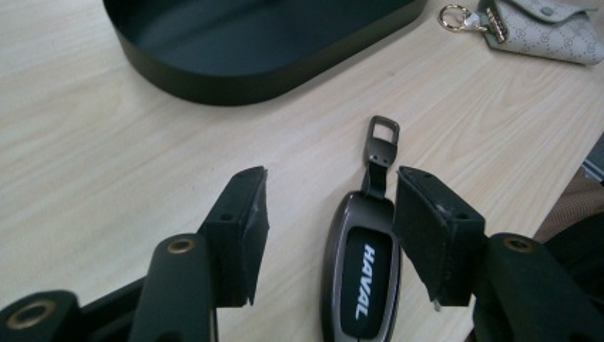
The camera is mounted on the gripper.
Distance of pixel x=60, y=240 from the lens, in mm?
155 millimetres
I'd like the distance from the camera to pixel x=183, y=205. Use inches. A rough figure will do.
7 inches
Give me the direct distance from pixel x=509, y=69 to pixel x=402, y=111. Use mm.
128 millimetres
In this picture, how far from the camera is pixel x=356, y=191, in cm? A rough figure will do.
18 centimetres
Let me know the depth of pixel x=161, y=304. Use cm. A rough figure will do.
5 centimetres
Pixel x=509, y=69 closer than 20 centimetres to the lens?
No
